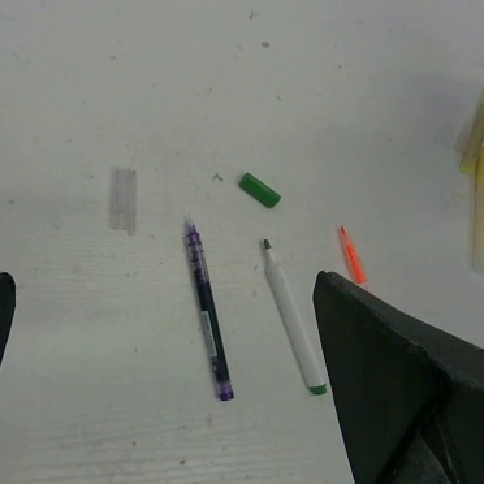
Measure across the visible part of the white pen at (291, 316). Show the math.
Physical size ≈ 11.2 cm
Opposite edges: (264, 240), (320, 394)
Size in the image = √((320 − 264)² + (394 − 240)²) = 164 px
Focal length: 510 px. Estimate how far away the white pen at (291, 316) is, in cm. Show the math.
Depth = focal length × physical size ÷ size in the image = 510 × 11.2 ÷ 164 = 34.8 cm
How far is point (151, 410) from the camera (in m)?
0.311
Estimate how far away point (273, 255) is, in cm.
36.0
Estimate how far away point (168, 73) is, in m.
0.374
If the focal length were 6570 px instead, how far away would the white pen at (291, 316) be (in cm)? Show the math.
Depth = focal length × physical size ÷ size in the image = 6570 × 11.2 ÷ 164 = 448.7 cm
